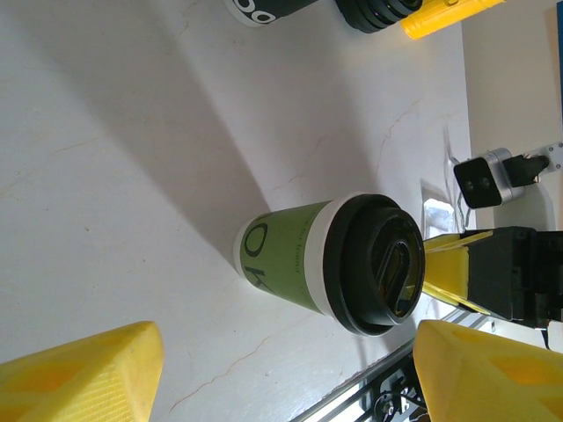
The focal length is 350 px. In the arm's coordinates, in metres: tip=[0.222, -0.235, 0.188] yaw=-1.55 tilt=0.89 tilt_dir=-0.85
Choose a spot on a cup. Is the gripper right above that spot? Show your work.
Cup: pixel (343, 258)
Going straight down, the gripper lands at: (102, 283)
Offset right in the picture ≈ 0.094 m
Offset up in the picture ≈ 0.015 m
Picture right, in the arm's axes = (cos(yaw), sin(yaw)) = (cos(-1.55), sin(-1.55)) = (0.021, -1.000)
Picture up, in the arm's axes = (-sin(yaw), cos(yaw)) = (1.000, 0.021)
Move = offset right × picture right + offset up × picture up = 0.094 × (0.021, -1.000) + 0.015 × (1.000, 0.021) = (0.017, -0.094) m
New position = tip + move = (0.222, -0.235) + (0.017, -0.094) = (0.239, -0.329) m
Distance to move = √(0.017² + (-0.094)²) = 0.096 m
Lined up (within 0.02 m)? 0.096 ≥ 0.02, so no
